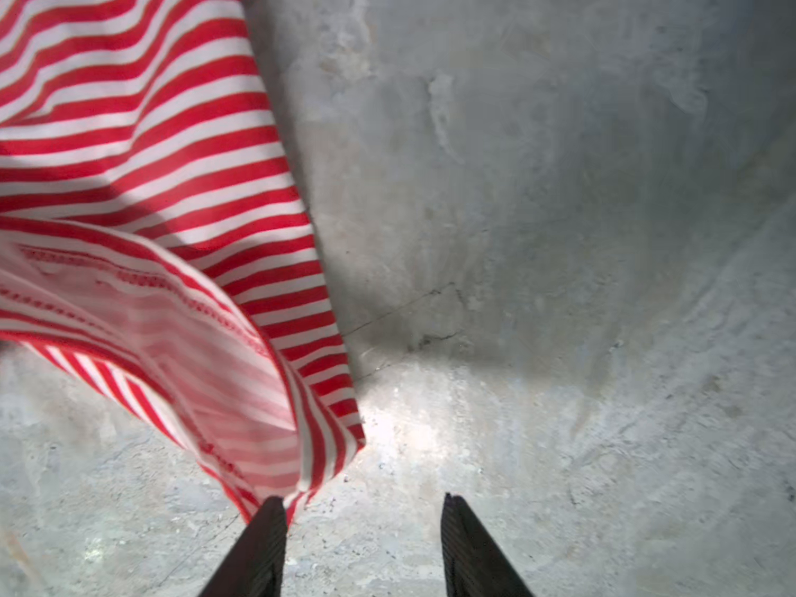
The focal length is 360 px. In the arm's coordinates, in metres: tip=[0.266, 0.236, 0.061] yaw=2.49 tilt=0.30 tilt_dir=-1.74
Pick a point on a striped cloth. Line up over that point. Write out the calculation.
Striped cloth: pixel (73, 210)
Where the gripper would land: (376, 415)
Gap right in the picture ≈ -0.117 m
Gap up in the picture ≈ 0.076 m
Picture right, in the arm's axes = (cos(yaw), sin(yaw)) = (cos(2.49), sin(2.49)) = (-0.795, 0.606)
Picture up, in the arm's axes = (-sin(yaw), cos(yaw)) = (-0.606, -0.795)
Move = gap right × picture right + gap up × picture up = -0.117 × (-0.795, 0.606) + 0.076 × (-0.606, -0.795) = (0.047, -0.131) m
Target = tip + move = (0.266, 0.236) + (0.047, -0.131) = (0.313, 0.105) m
Distance to move = √(0.047² + (-0.131)²) = 0.139 m
Lined up to begin with (within 0.02 m)? 0.139 ≥ 0.02, so no
